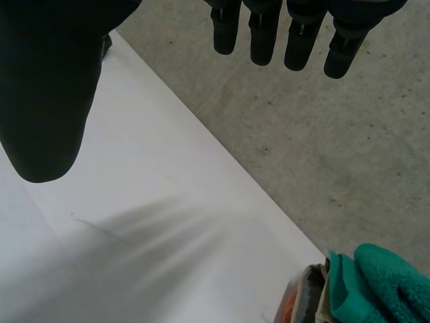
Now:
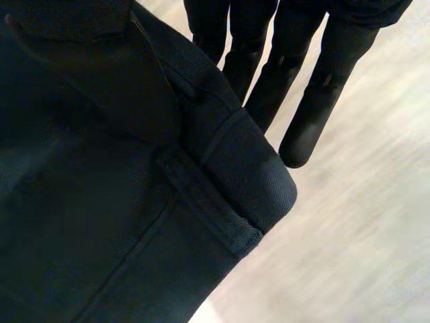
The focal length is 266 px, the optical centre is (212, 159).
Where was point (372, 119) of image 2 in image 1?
out of view
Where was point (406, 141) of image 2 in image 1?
out of view
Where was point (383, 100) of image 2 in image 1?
out of view
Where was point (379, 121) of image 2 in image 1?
out of view
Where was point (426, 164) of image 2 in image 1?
out of view
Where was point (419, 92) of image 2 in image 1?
out of view
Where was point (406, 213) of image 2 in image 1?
out of view
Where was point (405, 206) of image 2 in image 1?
out of view
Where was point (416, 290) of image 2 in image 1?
out of view
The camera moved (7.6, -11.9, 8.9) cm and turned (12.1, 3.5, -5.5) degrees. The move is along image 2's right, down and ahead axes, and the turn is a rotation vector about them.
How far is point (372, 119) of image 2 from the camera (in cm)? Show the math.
Match in image 1: out of view, so can't triangulate
Estimated depth ≈ 54.0 cm
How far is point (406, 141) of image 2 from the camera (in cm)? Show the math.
Match in image 1: out of view, so can't triangulate
Estimated depth ≈ 51.2 cm
